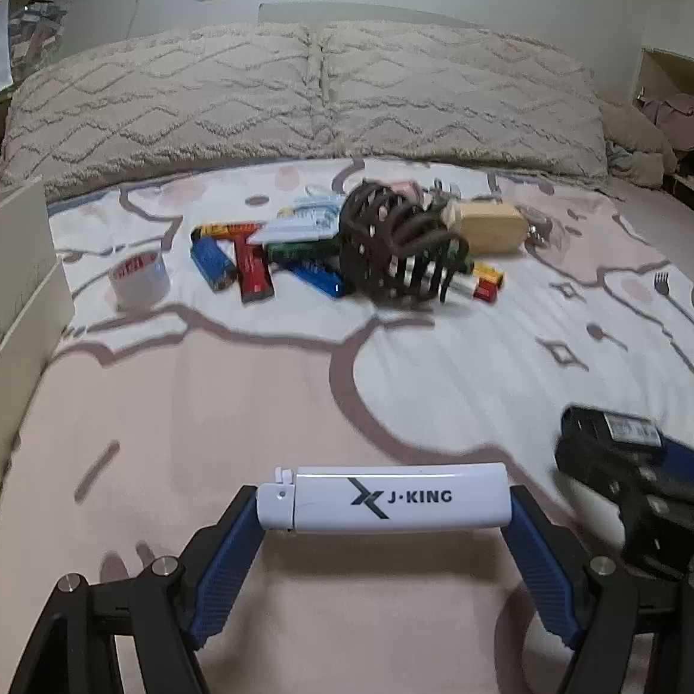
[request] Tell me the distance from the camera to the tape roll at 139,280. Give it in inches. Use a full sentence.
[reply] The distance between the camera and the tape roll at 139,280 comes out to 7.9 inches.
[request] From the camera, how far is the patterned bedsheet at 395,647 in inches? Use a full sentence.
[reply] The patterned bedsheet at 395,647 appears at a camera distance of 4.0 inches.
[request] open gripper how much for the white lighter at 412,498 in inches? Use a full sentence.
[reply] Measured across, the white lighter at 412,498 comes to 0.7 inches.
[request] I'm wondering how far the patterned bedsheet at 395,647 is from the tape roll at 139,280. Give it in inches. Use a full sentence.
[reply] distance from the tape roll at 139,280 to the patterned bedsheet at 395,647 is roughly 9.9 inches
